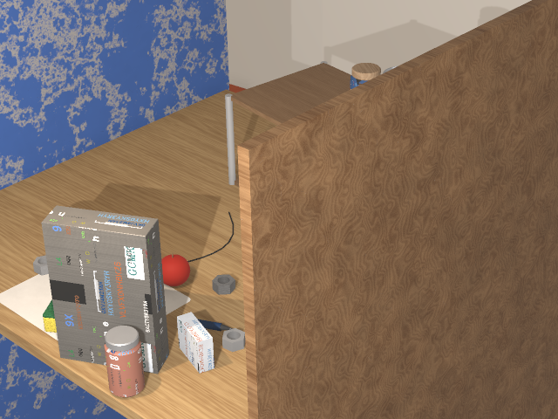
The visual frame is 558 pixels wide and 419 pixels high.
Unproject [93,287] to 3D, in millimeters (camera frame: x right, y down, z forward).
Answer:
(-313, 132, 1960)

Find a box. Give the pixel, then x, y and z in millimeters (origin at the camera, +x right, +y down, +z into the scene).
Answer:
(105, 282), at (-290, 122, 1946)

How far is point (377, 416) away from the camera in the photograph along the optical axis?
76.08 inches

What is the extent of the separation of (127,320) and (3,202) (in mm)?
703

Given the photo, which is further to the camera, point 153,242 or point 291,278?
point 153,242

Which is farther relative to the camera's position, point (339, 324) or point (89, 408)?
point (89, 408)

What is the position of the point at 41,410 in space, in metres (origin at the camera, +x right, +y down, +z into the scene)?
(-0.600, 0.508, 2.933)

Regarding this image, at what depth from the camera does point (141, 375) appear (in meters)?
1.96

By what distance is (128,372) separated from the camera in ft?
6.34

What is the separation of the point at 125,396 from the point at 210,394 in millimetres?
142

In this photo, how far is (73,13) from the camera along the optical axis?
2.58 meters

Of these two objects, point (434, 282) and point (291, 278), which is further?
point (434, 282)

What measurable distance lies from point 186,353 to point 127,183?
0.66 metres

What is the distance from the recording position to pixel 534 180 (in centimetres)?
206.9

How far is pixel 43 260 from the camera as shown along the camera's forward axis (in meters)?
2.31

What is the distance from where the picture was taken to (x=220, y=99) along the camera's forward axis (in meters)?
2.99

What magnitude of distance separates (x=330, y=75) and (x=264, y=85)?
15.2cm

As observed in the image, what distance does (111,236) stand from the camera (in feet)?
6.22
